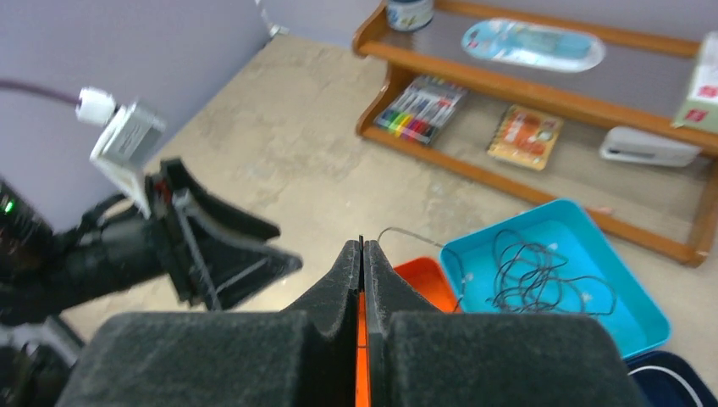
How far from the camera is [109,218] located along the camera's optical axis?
0.27 m

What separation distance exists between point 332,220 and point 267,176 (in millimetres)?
158

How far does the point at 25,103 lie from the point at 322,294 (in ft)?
2.42

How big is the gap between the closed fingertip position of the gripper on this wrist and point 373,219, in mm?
407

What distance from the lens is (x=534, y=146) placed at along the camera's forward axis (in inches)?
20.99

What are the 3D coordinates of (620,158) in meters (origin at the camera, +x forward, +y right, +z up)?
(0.502, 0.351, 0.070)

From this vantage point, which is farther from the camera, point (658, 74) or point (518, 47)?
point (518, 47)

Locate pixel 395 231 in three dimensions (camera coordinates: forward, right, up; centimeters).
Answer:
(53.9, 4.4, -3.2)

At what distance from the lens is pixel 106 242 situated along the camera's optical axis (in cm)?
26.0

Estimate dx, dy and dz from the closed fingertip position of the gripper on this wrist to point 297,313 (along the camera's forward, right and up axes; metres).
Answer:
(-0.113, -0.005, 0.005)

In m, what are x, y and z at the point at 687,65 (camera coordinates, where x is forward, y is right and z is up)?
(0.397, 0.351, 0.157)

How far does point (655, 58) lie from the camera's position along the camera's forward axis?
0.41 m

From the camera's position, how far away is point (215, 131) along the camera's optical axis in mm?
730

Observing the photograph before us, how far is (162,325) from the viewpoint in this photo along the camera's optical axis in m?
0.03

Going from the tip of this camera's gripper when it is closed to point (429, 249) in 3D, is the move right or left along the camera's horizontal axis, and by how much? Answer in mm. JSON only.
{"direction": "right", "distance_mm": 91}

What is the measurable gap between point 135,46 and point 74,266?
580mm

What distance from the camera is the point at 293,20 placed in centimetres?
82.7

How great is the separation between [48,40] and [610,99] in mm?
793

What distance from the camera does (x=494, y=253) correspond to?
0.48m

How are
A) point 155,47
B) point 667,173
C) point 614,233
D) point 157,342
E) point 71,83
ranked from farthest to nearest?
point 155,47 > point 71,83 > point 667,173 > point 614,233 > point 157,342

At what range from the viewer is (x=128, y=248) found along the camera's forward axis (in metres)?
0.26

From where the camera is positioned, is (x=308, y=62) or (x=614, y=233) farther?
(x=308, y=62)

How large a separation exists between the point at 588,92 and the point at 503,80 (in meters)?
0.09

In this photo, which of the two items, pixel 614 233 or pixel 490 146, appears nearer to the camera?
pixel 614 233

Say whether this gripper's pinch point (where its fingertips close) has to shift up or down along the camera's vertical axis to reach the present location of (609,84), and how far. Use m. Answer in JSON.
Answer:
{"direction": "up", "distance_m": 0.154}

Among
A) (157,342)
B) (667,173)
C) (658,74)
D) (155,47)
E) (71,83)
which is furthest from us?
(155,47)

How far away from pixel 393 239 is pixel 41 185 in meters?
0.62
